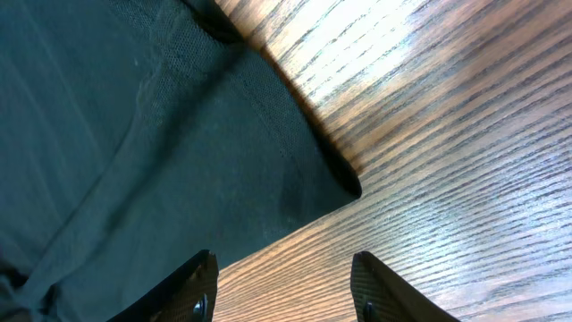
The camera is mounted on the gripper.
### Is the black fabric @ <164, 165> on the left or right of the gripper as seen in the photo?
A) left
B) right
A

### Suppose you drive the end effector forward by 5 centimeters. Would you still come up short of the black fabric @ <164, 165>?
A) Yes
B) No
A

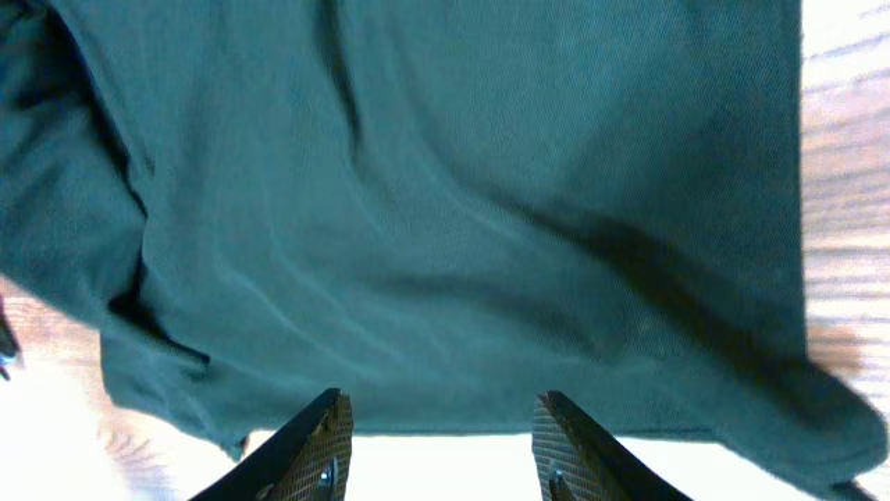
### Suppose you drive the end effector forward by 23 centimeters. Would you still come up short of the fabric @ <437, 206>?
A) No
B) Yes
A

